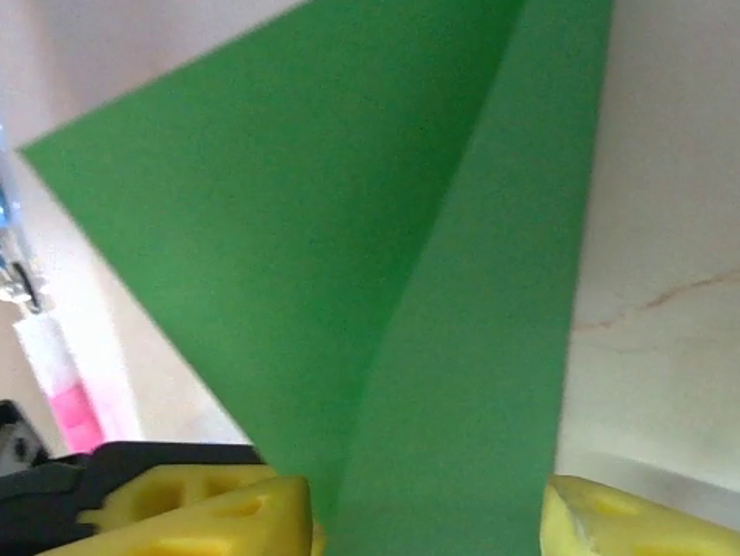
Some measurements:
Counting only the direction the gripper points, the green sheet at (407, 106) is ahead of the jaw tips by 0.020 m.
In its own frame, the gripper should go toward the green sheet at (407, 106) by 0.003 m left and 0.057 m up.
